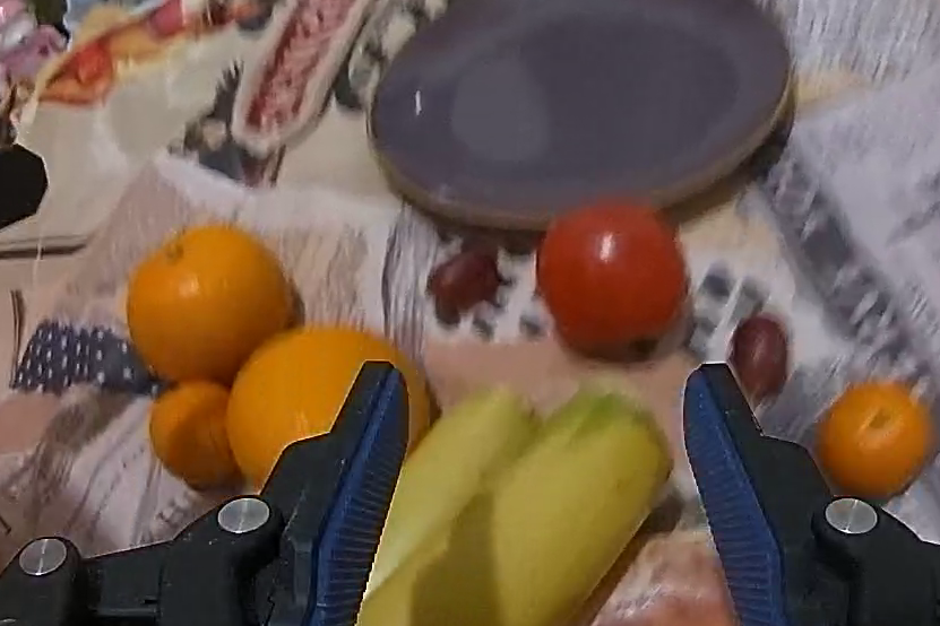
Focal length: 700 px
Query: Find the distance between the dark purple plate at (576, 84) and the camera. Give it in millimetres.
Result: 321 mm
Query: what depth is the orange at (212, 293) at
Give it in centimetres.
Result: 22.7 cm
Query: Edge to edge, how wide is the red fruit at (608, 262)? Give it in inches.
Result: 1.8 in
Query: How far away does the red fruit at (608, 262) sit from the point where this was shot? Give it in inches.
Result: 8.3 in
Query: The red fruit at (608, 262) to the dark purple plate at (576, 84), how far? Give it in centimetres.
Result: 13.3 cm
